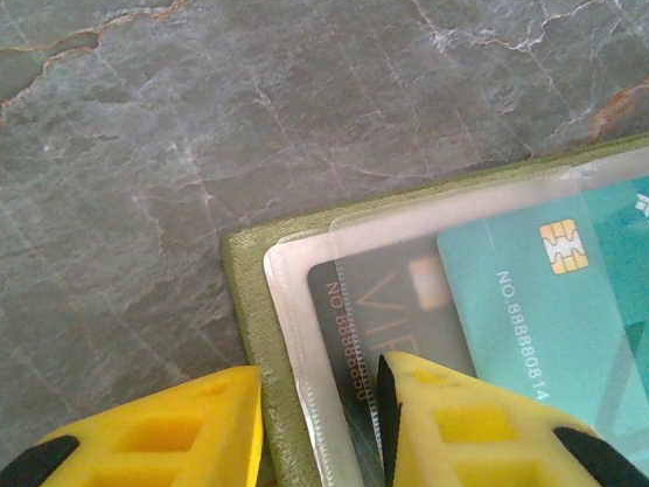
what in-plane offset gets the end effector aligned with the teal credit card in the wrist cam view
Right: 5.5cm / up: 1.2cm.
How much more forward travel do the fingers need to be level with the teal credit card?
About 1.6cm.
